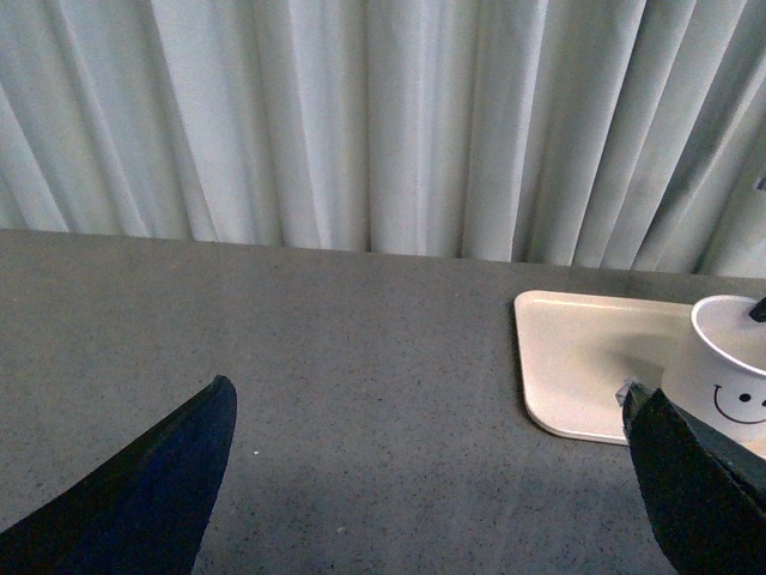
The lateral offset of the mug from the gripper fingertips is 252 mm to the right.
